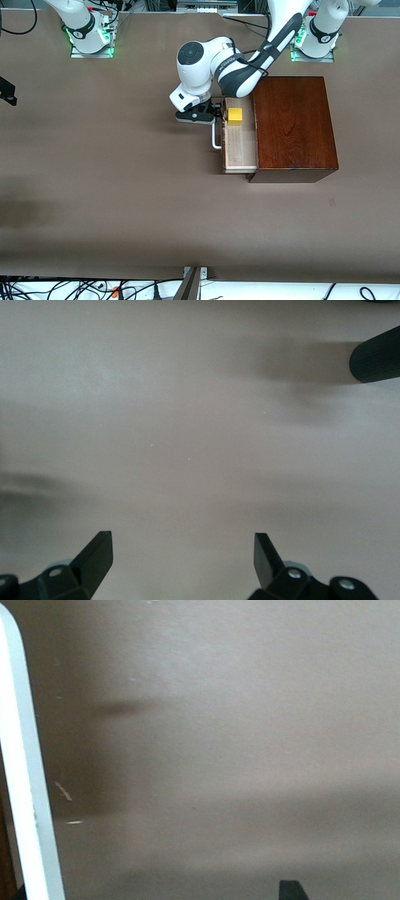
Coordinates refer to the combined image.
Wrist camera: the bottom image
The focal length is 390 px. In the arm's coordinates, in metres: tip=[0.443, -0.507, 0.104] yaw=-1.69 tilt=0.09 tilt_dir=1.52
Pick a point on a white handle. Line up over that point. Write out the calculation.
White handle: at (14, 768)
Spot straight below the gripper: (190, 815)
Gap right in the image ≈ -0.042 m
Gap up in the image ≈ 0.057 m
Image right, in the arm's axes = (cos(yaw), sin(yaw)) = (cos(-1.69), sin(-1.69)) = (-0.119, -0.993)
Image up, in the arm's axes = (-sin(yaw), cos(yaw)) = (0.993, -0.119)
Move = gap right · image right + gap up · image up = -0.042 · (-0.119, -0.993) + 0.057 · (0.993, -0.119) = (0.062, 0.035) m
Goal = tip + move = (0.443, -0.507) + (0.062, 0.035) = (0.505, -0.472) m
Length of the move = √(0.062² + 0.035²) = 0.071 m
Lined up to begin with (within 0.02 m)? 0.071 ≥ 0.02, so no
